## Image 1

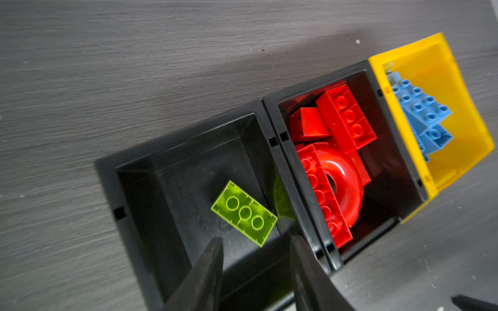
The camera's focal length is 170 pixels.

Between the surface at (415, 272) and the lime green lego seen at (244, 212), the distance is 0.27 metres.
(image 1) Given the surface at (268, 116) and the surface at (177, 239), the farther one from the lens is the surface at (177, 239).
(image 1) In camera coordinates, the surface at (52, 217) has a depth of 0.16 metres.
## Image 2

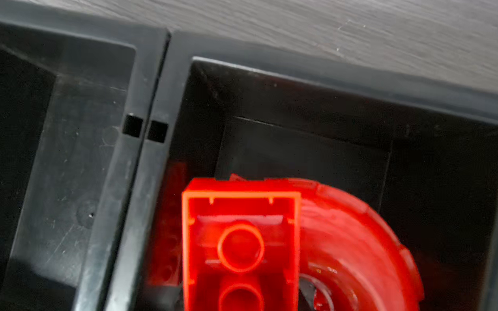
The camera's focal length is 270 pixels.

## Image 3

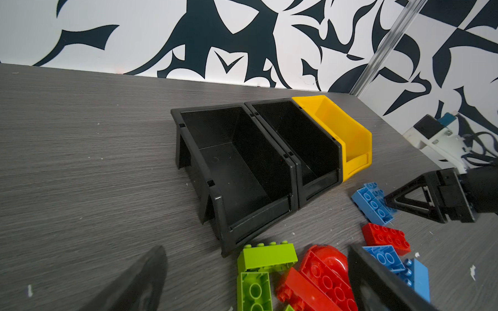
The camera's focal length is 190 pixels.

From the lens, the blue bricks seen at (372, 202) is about 0.33 metres away.
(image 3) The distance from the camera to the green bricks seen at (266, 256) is 0.21 metres.
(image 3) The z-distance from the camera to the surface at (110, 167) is 0.27 metres.
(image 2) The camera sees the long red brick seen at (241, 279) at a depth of 0.08 metres.
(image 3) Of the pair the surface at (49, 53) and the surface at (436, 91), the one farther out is the surface at (436, 91).
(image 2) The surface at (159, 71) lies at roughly 0.09 metres from the camera.
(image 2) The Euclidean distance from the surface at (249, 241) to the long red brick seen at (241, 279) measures 0.01 metres.
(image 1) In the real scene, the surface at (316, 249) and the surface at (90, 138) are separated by 0.24 metres, point to point.
